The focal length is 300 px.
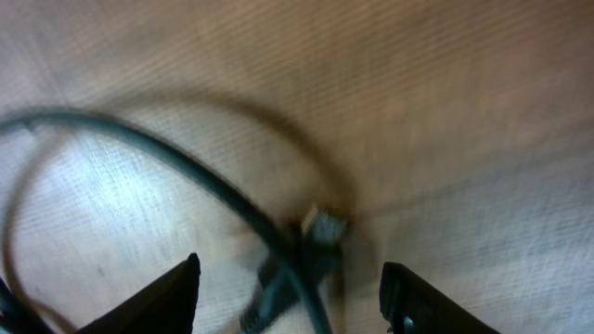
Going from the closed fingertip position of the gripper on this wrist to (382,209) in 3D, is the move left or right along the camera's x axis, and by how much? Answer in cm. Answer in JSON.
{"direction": "right", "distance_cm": 3.0}

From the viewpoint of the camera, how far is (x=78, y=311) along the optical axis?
4.93 inches

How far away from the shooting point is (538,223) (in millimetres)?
94

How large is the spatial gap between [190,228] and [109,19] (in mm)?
80

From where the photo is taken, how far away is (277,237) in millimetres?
107

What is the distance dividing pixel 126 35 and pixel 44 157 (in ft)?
0.194

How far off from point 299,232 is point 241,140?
0.124ft

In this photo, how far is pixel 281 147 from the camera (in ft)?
0.336

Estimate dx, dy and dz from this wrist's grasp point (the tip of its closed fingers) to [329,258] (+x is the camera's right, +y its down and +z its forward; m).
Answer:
(0.012, -0.002, 0.011)

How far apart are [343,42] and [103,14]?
0.085 metres

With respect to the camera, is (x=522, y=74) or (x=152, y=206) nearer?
(x=522, y=74)

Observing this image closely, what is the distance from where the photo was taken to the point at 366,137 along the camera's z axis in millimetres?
98

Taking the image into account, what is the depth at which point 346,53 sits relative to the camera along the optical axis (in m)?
0.095

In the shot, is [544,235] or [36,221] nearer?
[544,235]

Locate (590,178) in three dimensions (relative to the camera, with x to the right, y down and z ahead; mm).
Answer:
(89, 4, 90)

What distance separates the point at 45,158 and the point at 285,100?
9.8cm

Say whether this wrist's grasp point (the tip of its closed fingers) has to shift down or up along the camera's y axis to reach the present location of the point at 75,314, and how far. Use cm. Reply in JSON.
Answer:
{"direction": "down", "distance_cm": 2.8}

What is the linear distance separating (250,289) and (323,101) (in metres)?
0.073

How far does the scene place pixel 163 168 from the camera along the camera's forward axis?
0.361 ft

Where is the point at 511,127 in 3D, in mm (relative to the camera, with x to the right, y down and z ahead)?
(67, -12, 91)

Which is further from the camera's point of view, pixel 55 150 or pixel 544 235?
pixel 55 150

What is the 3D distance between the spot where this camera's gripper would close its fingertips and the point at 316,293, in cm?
1.9

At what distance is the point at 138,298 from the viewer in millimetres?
67

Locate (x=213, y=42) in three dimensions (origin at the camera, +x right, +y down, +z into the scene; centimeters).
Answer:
(-2.7, -4.2, 10.1)

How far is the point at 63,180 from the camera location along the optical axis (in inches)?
4.62
